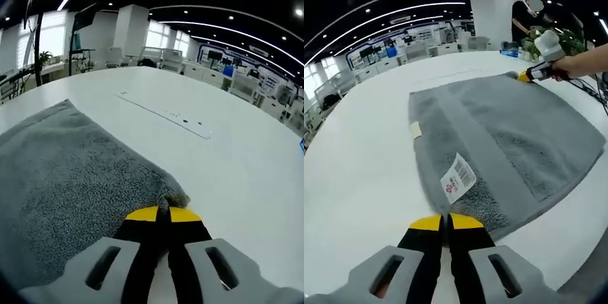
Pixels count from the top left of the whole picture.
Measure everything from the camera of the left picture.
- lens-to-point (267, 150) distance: 23.6 cm
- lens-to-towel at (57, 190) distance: 11.2 cm
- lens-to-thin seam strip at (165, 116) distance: 27.4 cm
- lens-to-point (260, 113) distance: 48.6 cm
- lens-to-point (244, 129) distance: 29.3 cm
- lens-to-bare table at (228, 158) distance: 19.7 cm
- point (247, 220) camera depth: 11.6 cm
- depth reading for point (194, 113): 30.6 cm
